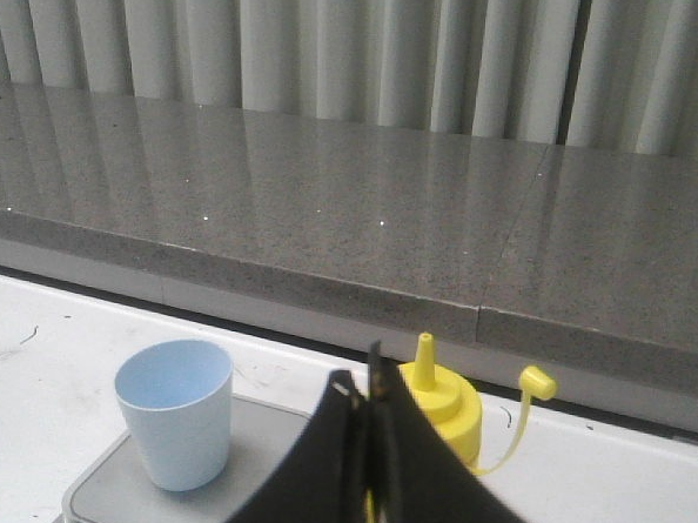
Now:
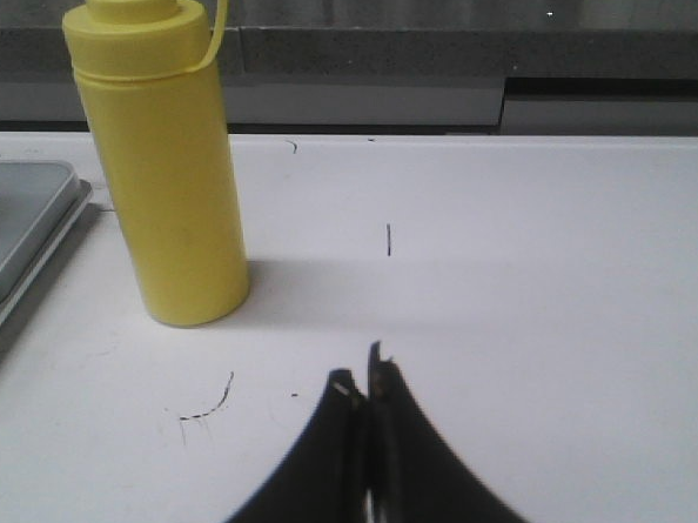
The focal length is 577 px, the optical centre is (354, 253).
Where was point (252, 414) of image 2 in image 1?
out of view
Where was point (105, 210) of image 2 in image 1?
hidden
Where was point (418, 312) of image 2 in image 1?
out of view
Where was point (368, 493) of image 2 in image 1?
on the gripper
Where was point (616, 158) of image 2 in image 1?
out of view
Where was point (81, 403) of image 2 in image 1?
out of view
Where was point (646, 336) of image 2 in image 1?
out of view
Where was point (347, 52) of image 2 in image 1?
[580, 347]
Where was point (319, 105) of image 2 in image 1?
hidden
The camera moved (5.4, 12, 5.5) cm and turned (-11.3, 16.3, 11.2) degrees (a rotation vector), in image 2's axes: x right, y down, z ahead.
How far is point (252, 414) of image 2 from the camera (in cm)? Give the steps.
Same point in image 1: out of view, so can't triangulate
Depth by eye ≈ 27.8 cm
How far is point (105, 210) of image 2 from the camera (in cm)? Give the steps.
Same point in image 1: hidden, so can't triangulate
Depth by eye ≈ 42.3 cm
